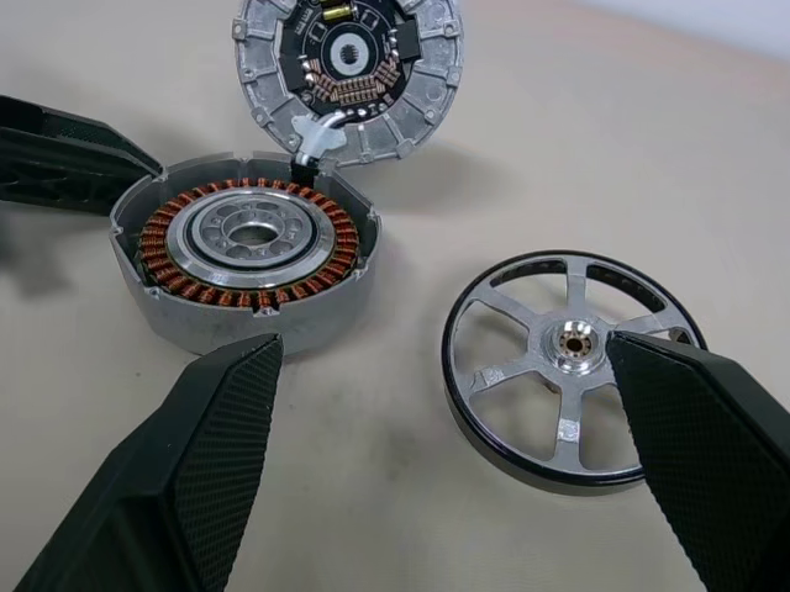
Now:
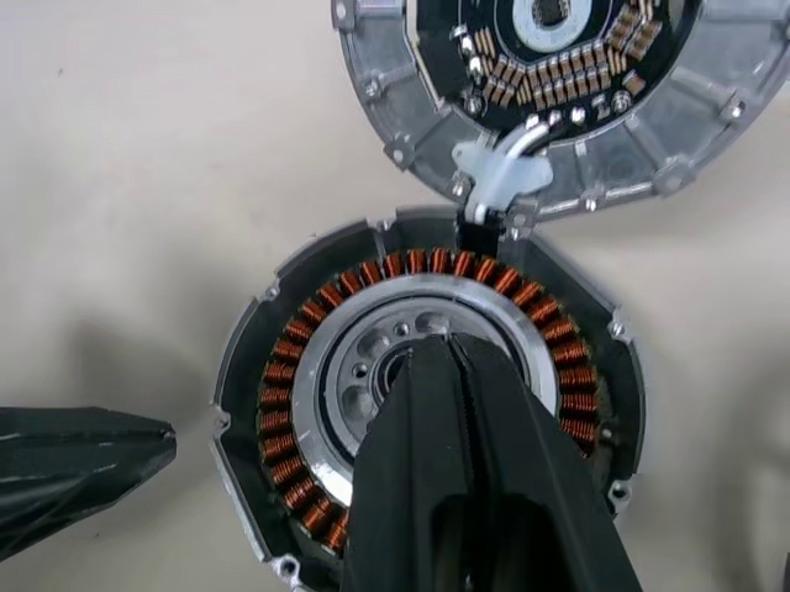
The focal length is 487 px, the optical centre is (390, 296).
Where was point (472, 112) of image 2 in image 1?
[305, 101]
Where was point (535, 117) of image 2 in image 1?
[339, 110]
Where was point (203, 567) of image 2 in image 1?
[68, 353]
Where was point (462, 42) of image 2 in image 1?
[303, 62]
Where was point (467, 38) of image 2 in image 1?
[306, 61]
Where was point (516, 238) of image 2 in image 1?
[324, 176]
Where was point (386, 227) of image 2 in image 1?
[245, 161]
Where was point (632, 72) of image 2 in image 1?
[387, 93]
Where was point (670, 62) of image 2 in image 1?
[403, 90]
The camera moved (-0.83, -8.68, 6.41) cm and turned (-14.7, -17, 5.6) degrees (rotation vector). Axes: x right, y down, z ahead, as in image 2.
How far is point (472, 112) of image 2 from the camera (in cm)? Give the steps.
Same point in image 1: (305, 101)
Lens distortion: small
Without the rotation = (305, 101) rotated by (14.7, 17, -5.6) degrees = (421, -57)
Disparity in y = -57 - 112 = -169 px
Pixels from centre = -57 - 296 = -353 px
Depth = (focal length · move down - pixels from centre · move ahead) / disparity = (487 · (-8.68) - (-353) · 6.41) / (-169) = (-4227.16 - (-2262.73)) / (-169) = -1964.43 / (-169) = 11.6 cm
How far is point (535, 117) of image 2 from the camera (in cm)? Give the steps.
Same point in image 1: (339, 110)
Lens distortion: small
Without the rotation = (339, 110) rotated by (14.7, 17, -5.6) degrees = (461, -56)
Disparity in y = -56 - 117 = -173 px
Pixels from centre = -56 - 296 = -352 px
Depth = (focal length · move down - pixels from centre · move ahead) / disparity = (487 · (-8.68) - (-352) · 6.41) / (-173) = (-4227.16 - (-2256.32)) / (-173) = -1970.84 / (-173) = 11.4 cm
